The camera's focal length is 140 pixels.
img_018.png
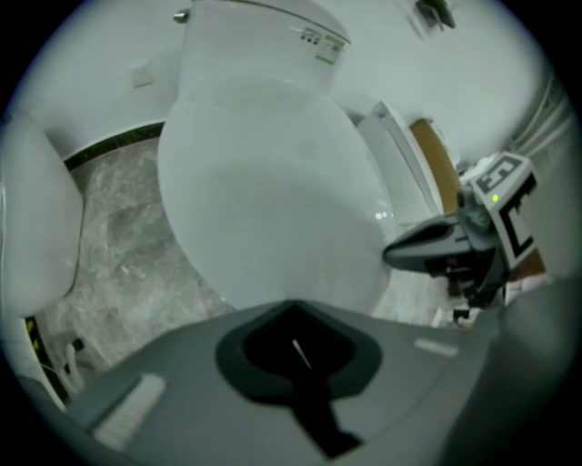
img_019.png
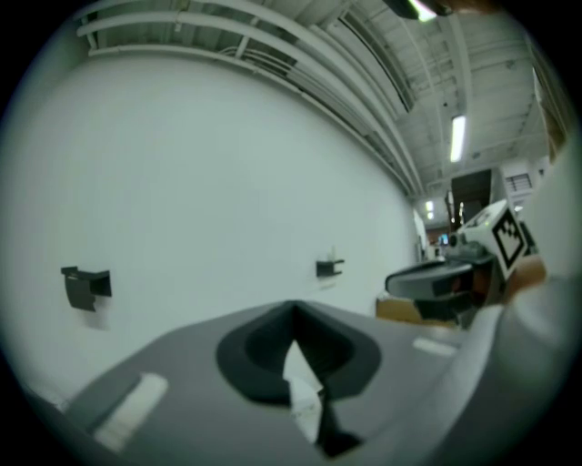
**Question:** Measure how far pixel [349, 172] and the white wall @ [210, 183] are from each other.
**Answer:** Roughly 118.2 cm

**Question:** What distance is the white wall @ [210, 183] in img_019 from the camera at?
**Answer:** Roughly 50.2 cm

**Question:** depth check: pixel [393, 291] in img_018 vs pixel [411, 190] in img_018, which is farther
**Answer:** Pixel [393, 291] in img_018

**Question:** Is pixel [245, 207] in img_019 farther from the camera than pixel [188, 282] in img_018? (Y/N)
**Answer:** Y

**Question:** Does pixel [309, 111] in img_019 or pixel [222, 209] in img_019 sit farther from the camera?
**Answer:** Pixel [309, 111] in img_019

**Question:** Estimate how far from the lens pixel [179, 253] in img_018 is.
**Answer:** Roughly 43.9 cm

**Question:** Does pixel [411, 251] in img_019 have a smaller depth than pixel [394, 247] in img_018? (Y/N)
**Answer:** N

